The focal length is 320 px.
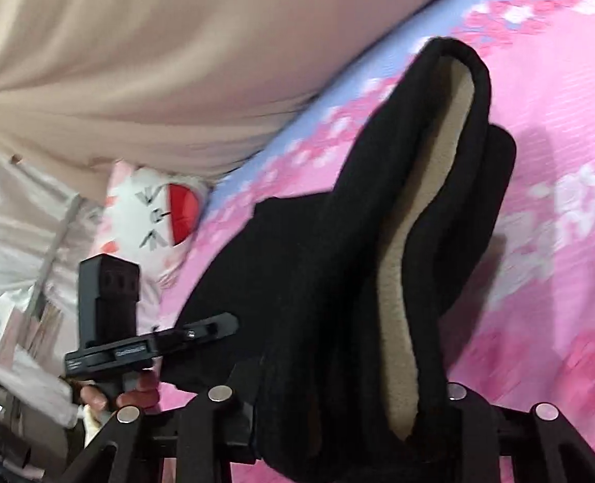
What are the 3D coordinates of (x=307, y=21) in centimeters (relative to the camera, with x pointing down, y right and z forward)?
(-29.6, 0.3, 35.6)

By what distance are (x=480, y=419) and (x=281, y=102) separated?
1.957 ft

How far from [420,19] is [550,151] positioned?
1.106ft

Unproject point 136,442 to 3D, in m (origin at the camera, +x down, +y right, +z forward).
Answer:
(0.048, -0.041, 0.059)

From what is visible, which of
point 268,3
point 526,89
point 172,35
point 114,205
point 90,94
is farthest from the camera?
point 114,205

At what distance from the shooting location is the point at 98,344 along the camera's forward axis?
0.226m

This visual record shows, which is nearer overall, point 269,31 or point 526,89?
point 526,89

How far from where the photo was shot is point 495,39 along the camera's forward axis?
0.747 ft

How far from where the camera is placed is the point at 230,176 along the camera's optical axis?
89.3 cm

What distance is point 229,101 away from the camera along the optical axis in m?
0.534

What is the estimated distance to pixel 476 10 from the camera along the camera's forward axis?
10.41 inches

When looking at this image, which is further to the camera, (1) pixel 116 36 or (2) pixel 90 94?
(2) pixel 90 94

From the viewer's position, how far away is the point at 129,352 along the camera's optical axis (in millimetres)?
208

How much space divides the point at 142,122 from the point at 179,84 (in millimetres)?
219

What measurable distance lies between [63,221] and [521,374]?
1.199m

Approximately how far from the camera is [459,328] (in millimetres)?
161

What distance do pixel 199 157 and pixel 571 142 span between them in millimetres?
787

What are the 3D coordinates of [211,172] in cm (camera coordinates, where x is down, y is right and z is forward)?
(-19.4, -24.8, 87.3)

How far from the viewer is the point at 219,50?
0.405 m

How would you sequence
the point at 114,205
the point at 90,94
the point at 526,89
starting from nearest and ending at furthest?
the point at 526,89, the point at 90,94, the point at 114,205

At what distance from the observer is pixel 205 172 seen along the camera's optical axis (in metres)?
0.870

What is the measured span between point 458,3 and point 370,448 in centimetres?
47.4
